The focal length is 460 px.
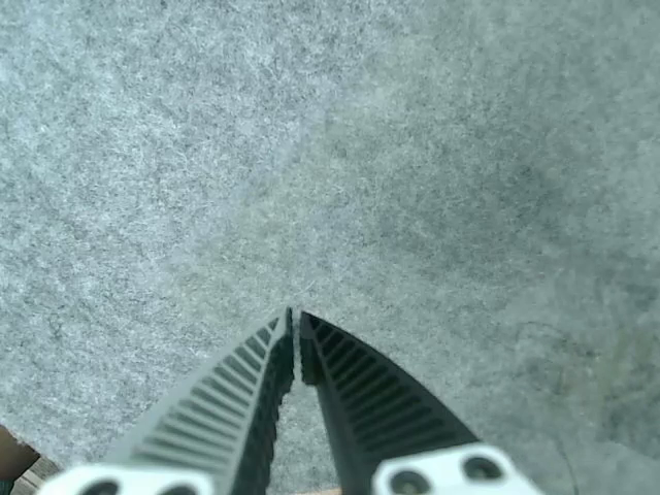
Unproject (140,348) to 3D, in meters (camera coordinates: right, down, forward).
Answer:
(-0.078, 0.041, 0.194)

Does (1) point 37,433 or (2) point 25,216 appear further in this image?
(1) point 37,433

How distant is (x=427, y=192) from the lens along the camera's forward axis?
17.6 cm

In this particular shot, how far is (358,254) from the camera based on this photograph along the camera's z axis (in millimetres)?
183

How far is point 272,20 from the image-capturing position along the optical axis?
0.160 metres

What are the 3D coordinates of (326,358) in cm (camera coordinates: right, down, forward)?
(0.0, 2.6, 11.0)

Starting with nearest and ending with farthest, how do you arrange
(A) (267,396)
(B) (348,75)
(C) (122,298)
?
1. (A) (267,396)
2. (B) (348,75)
3. (C) (122,298)

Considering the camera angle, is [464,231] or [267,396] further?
[464,231]

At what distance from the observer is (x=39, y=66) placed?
0.540 ft

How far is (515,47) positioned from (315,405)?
0.520 feet

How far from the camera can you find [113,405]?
202mm

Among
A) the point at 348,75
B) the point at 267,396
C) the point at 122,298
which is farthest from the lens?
the point at 122,298

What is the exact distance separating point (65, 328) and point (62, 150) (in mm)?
72

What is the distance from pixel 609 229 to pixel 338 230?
0.104 metres

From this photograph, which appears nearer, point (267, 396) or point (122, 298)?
point (267, 396)

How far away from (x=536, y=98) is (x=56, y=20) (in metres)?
0.170

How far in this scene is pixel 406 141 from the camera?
0.562 feet

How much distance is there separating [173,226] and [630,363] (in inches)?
7.73

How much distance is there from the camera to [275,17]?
0.524 ft

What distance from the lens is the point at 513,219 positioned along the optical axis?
0.179m

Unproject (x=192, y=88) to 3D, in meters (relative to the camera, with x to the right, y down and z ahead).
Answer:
(-0.048, -0.057, 0.166)

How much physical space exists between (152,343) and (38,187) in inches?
2.93

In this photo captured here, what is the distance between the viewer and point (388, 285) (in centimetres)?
18.7
